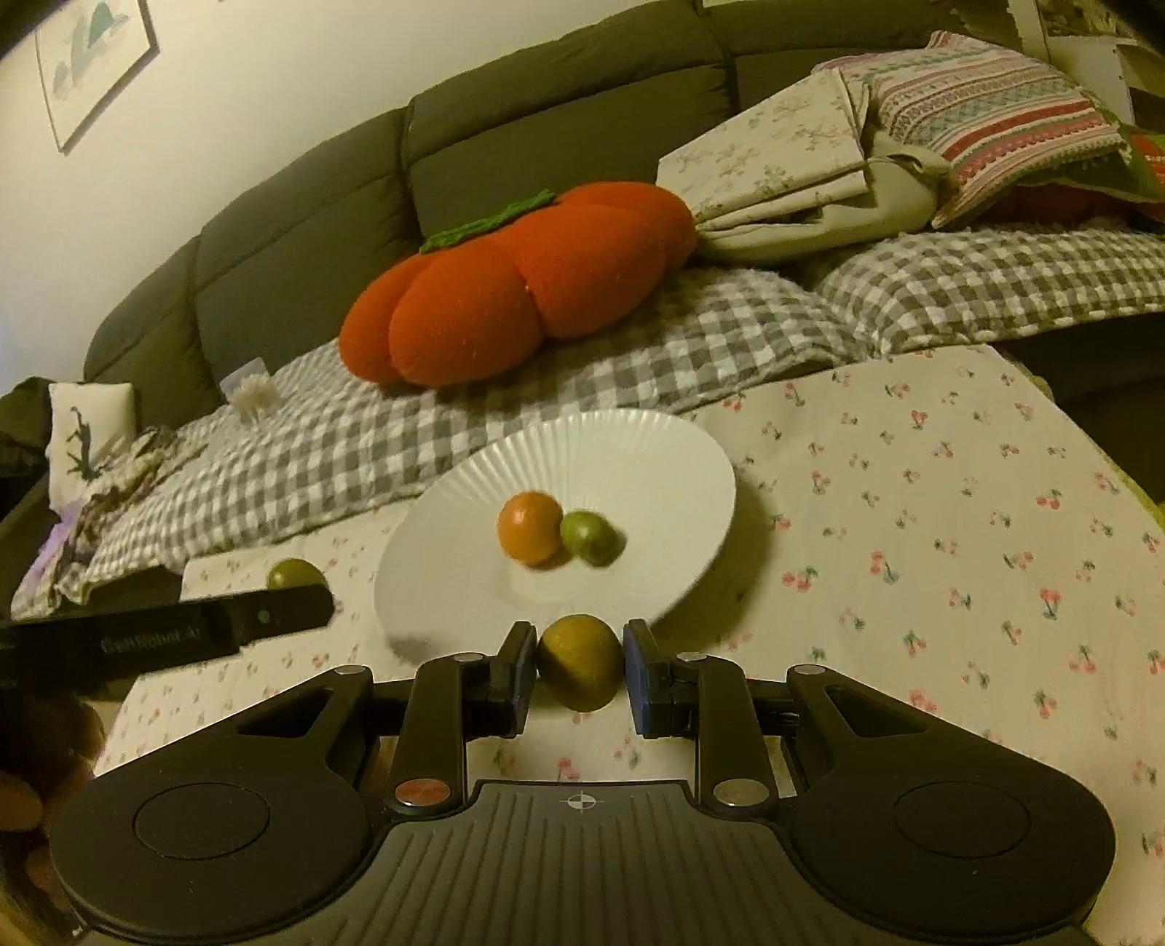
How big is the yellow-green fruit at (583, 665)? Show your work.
Real size ~ 2.4 cm
Edges: (557, 620), (606, 703)
Size in pixels = sqrt((606 - 557)**2 + (703 - 620)**2) = 96 px
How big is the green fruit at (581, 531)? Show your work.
Real size ~ 3.7 cm
Edges: (561, 520), (619, 553)
Size in pixels = sqrt((619 - 561)**2 + (553 - 520)**2) = 67 px
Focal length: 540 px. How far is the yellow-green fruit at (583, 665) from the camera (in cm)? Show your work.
Depth = focal length * real size / size in pixels = 540 * 2.4 / 96 = 13.5 cm
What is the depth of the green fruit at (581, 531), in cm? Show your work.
Depth = focal length * real size / size in pixels = 540 * 3.7 / 67 = 29.8 cm
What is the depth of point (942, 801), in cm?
4.7
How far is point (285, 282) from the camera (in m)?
0.86
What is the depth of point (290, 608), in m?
0.16
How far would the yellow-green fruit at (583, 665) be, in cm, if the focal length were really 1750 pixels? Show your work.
Depth = focal length * real size / size in pixels = 1750 * 2.4 / 96 = 43.8 cm
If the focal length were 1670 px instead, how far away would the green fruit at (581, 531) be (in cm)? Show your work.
Depth = focal length * real size / size in pixels = 1670 * 3.7 / 67 = 92.2 cm
